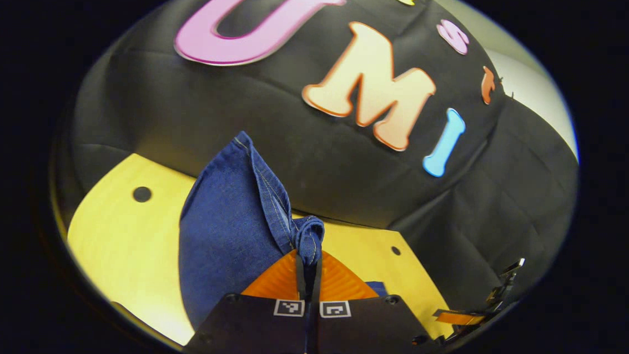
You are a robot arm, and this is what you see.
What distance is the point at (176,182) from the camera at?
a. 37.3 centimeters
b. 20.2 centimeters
a.
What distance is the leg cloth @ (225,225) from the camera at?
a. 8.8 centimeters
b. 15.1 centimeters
b.
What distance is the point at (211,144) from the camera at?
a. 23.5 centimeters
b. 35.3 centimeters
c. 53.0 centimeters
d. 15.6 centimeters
b.
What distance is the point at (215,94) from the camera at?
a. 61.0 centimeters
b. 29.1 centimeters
b.
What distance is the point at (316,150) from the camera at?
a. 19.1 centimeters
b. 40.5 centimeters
b.
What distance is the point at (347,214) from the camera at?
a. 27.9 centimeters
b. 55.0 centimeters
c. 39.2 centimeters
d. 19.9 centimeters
b.
